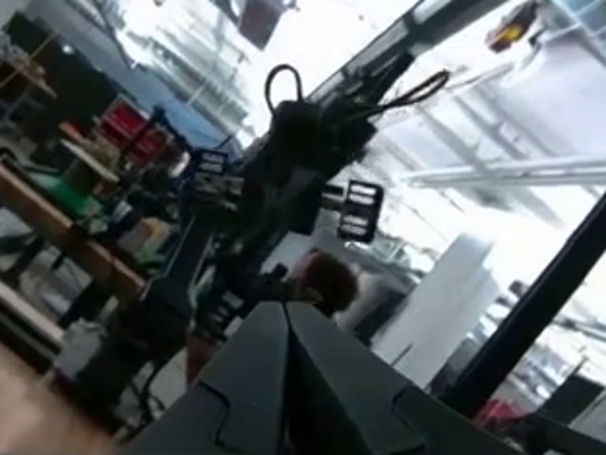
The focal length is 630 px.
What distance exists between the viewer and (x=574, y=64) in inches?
148.34

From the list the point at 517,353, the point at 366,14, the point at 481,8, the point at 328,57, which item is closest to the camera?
the point at 517,353

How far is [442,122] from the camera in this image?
524.4 centimetres

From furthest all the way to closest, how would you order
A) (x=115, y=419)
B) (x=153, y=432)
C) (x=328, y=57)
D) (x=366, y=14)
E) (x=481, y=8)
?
(x=328, y=57) → (x=366, y=14) → (x=481, y=8) → (x=115, y=419) → (x=153, y=432)

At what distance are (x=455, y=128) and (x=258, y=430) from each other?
5.35m

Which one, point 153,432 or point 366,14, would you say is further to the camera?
point 366,14

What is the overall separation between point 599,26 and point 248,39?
3123mm

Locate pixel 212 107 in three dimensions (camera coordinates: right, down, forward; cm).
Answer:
(-77.4, -101.0, 523.5)

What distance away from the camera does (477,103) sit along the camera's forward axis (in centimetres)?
499.0

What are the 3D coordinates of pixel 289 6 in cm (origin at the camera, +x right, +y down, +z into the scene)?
(-11.4, -170.6, 485.6)

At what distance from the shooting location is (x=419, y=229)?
215.22 inches

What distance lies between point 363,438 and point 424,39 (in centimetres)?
314.8

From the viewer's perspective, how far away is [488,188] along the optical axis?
5219 millimetres

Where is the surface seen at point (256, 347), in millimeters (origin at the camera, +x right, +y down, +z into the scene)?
(-6, 16, 85)

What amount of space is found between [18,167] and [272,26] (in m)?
3.56

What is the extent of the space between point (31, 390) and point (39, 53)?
5124 mm

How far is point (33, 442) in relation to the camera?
0.57 meters

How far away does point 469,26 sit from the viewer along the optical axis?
2.75 m

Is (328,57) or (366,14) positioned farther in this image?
(328,57)

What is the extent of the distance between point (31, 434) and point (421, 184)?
5026 mm

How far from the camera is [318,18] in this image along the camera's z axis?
15.929 ft

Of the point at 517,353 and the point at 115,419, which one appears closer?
the point at 115,419

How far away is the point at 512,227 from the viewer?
17.244ft
